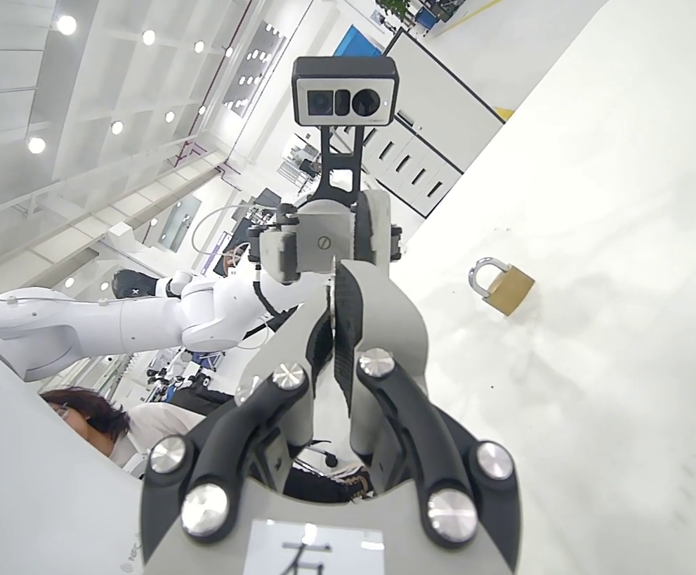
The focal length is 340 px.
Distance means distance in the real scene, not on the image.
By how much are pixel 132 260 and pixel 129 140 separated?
1.848m

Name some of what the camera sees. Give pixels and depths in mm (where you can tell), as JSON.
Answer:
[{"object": "white counter", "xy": [622, 197], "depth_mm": 297}, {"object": "padlock", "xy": [507, 290], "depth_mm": 337}, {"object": "silvery shackle", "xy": [481, 275]}]

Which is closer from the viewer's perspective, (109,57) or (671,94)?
(671,94)

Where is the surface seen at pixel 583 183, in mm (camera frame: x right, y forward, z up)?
(236, 348, 105)

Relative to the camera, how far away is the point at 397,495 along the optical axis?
0.063m

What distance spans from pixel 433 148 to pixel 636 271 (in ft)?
7.005

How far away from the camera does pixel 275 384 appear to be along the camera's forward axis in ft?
0.283

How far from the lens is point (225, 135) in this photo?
579.6cm

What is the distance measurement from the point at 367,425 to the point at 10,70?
447.1 centimetres

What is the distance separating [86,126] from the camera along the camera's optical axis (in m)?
3.780

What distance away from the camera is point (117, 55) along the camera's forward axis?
3.571 meters

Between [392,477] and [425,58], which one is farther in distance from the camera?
[425,58]

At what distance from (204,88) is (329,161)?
6764 millimetres

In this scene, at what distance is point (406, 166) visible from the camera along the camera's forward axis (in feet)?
7.334

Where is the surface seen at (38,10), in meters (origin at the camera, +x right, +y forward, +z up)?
(-2.744, 2.440, 2.490)

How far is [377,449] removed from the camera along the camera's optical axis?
8.9cm

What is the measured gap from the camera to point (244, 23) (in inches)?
208.46

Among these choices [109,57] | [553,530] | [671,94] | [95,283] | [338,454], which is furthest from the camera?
[95,283]
